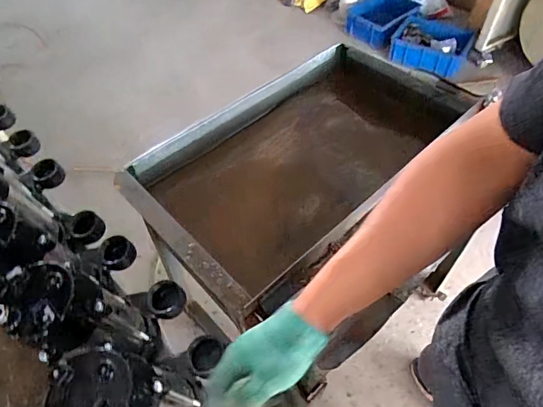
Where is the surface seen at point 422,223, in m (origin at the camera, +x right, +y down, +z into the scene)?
(0.153, 0.021, 0.409)

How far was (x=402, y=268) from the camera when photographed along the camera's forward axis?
422mm

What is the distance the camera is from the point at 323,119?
3.557ft

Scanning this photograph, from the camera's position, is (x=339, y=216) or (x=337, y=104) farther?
(x=337, y=104)

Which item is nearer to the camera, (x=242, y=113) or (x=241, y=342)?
(x=241, y=342)

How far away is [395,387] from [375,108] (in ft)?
2.866

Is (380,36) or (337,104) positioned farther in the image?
(380,36)

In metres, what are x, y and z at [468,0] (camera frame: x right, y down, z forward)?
(1.186, -1.223, 2.436)

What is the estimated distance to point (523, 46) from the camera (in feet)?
7.174

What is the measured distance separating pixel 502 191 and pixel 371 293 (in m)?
0.165

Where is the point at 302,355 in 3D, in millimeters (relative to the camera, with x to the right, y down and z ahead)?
(31, 149, 396)

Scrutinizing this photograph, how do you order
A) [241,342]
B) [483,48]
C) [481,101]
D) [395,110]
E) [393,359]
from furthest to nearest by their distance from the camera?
1. [483,48]
2. [393,359]
3. [395,110]
4. [481,101]
5. [241,342]

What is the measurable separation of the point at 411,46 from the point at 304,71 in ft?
4.983

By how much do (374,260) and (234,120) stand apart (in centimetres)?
67.0

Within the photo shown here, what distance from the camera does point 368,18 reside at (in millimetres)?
2420

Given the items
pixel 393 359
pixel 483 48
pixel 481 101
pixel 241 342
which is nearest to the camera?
pixel 241 342

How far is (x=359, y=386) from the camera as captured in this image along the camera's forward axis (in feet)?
4.230

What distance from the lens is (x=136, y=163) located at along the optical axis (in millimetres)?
861

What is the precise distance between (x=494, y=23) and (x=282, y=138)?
5.782ft

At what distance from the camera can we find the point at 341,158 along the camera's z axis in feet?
3.584

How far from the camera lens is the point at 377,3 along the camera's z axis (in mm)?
2465

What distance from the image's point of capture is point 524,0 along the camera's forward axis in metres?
2.112

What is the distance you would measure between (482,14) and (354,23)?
693mm
